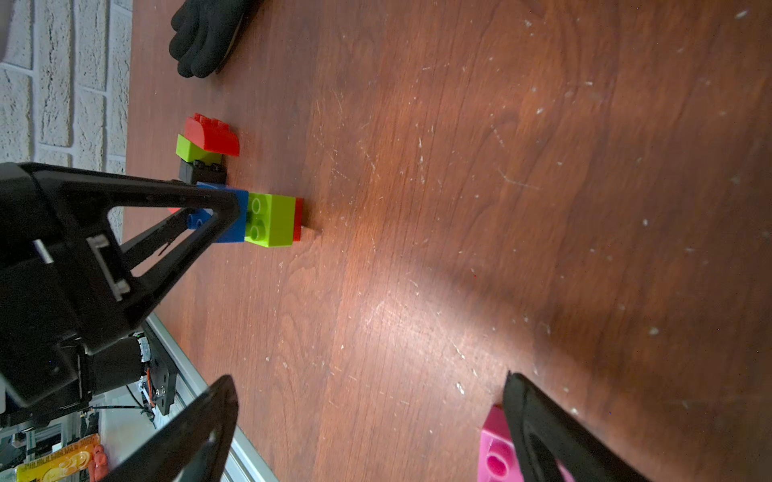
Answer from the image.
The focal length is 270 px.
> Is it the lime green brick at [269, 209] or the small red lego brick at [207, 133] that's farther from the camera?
the small red lego brick
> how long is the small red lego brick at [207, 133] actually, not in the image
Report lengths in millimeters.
51 millimeters
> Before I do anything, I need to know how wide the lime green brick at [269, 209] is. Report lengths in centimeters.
3.0 centimeters
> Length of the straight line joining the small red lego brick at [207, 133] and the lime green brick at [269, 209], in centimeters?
12.6 centimeters
